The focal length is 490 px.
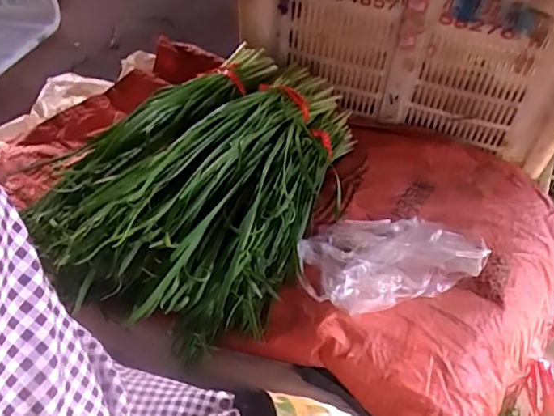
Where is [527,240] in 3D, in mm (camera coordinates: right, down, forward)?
(402, 53, 777)

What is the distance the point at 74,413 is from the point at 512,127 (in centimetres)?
83.1

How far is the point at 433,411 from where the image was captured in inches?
20.98

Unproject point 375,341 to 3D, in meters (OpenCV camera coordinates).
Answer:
(0.113, 0.152, 0.558)

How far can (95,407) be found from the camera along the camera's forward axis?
280 millimetres

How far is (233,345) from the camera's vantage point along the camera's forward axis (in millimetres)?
576

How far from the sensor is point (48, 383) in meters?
0.243

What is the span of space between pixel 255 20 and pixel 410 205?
14.88 inches

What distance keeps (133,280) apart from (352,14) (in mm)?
487

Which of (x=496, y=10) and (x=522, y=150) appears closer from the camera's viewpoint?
(x=496, y=10)

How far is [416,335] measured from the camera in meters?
0.578

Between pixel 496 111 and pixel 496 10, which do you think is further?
pixel 496 111

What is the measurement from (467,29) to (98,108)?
23.62 inches

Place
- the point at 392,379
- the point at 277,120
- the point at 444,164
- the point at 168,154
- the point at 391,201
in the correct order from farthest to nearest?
the point at 444,164 → the point at 391,201 → the point at 277,120 → the point at 168,154 → the point at 392,379

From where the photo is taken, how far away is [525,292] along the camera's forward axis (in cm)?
69.8

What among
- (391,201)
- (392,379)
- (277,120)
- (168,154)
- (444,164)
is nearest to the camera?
(392,379)

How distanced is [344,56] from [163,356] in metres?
0.532

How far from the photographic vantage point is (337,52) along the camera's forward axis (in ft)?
2.631

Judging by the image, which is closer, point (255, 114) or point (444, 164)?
point (255, 114)

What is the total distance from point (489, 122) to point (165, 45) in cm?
60.0

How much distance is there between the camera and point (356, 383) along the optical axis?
55.8 cm

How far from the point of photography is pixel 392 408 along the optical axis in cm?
54.3

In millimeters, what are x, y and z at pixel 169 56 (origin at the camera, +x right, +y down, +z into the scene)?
(-198, -280, 921)
